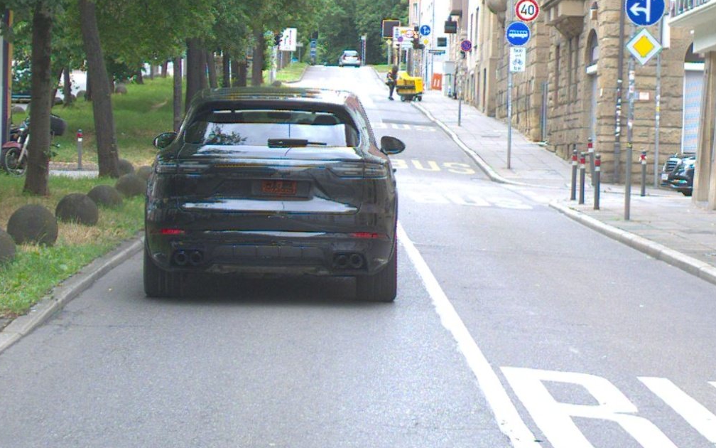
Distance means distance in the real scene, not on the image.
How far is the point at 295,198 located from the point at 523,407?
5365 millimetres

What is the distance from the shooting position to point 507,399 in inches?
519

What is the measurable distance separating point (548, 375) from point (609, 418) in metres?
1.81

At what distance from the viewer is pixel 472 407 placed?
1273 centimetres

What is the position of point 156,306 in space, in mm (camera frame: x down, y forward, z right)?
(619, 18530, -1531)

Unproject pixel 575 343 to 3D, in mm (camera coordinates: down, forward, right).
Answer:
(803, 16482, 1466)

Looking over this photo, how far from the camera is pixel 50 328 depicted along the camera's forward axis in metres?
16.2

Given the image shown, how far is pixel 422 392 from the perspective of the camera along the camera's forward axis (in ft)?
43.4

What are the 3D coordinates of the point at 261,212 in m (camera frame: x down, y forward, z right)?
(-0.08, 17.80, -0.70)

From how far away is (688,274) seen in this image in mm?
25151

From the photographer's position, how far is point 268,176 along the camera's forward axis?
17789 mm

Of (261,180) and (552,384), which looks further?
(261,180)

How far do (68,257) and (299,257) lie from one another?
3744 millimetres

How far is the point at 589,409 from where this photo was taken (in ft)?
42.0

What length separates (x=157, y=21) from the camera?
42096 mm

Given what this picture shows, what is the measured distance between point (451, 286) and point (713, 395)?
703 cm

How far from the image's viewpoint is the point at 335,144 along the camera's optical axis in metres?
18.1

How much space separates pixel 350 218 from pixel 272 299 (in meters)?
1.70

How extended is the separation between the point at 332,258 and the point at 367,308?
786 mm
